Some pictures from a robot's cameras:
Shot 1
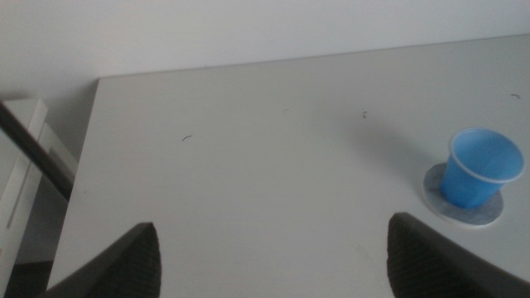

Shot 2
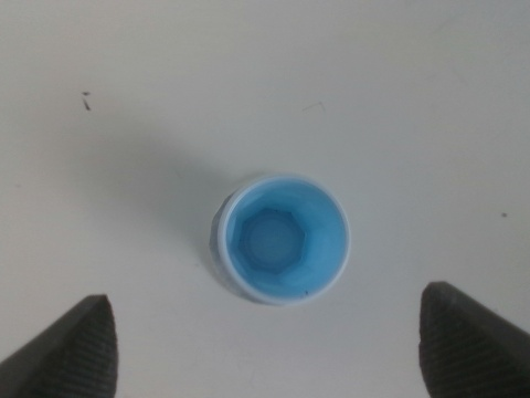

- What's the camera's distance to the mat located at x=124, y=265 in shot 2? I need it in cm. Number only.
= 33.8
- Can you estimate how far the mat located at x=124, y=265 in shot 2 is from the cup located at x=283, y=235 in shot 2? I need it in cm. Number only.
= 11.0
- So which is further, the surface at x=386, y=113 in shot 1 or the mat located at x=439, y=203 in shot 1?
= surface at x=386, y=113 in shot 1
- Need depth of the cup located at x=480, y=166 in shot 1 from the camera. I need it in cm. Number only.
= 40.4
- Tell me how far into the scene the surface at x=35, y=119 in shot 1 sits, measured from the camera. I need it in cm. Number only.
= 56.4
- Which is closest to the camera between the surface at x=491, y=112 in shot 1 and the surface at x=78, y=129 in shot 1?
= surface at x=491, y=112 in shot 1
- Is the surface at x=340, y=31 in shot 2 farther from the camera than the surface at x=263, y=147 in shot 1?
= No
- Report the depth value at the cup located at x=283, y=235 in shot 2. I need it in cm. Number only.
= 34.5
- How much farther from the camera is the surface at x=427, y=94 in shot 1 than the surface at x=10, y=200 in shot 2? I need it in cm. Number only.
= 21.2
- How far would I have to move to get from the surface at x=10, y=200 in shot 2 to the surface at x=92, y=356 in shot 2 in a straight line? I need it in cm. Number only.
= 27.6
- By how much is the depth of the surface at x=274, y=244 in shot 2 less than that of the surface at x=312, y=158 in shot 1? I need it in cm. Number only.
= 14.4
